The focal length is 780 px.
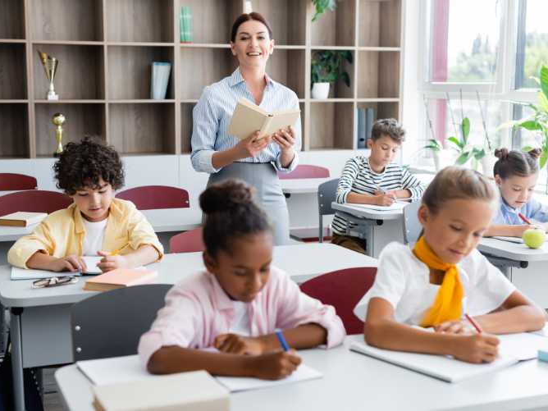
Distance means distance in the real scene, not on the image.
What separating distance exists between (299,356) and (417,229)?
218 centimetres

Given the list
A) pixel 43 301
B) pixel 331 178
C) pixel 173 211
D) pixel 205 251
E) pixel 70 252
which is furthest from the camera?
pixel 331 178

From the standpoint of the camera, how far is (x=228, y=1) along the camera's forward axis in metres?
6.04

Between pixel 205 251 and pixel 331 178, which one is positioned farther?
pixel 331 178

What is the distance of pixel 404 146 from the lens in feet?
21.2

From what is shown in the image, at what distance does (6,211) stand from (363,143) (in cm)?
338

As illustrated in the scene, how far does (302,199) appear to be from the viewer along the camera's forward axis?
509 cm

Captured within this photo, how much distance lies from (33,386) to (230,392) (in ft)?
3.96

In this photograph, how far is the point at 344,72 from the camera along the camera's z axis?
632cm

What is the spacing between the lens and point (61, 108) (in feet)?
18.8

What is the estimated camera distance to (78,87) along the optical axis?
5.75 m

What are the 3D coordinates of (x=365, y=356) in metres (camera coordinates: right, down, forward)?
(0.19, 0.31, 1.60)

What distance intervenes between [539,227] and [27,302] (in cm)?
206

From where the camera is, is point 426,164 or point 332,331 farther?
point 426,164

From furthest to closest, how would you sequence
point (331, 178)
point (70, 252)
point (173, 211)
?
1. point (331, 178)
2. point (173, 211)
3. point (70, 252)

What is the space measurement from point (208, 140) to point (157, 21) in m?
2.95

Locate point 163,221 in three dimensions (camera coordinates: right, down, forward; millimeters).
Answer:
(-486, 72, 3423)

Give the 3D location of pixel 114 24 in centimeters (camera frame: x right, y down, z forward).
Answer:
(-118, -134, 574)

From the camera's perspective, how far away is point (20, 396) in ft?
7.48

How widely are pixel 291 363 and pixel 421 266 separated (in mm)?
465

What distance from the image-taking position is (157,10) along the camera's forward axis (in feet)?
19.2

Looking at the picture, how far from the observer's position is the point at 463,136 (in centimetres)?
556

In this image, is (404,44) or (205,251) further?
(404,44)
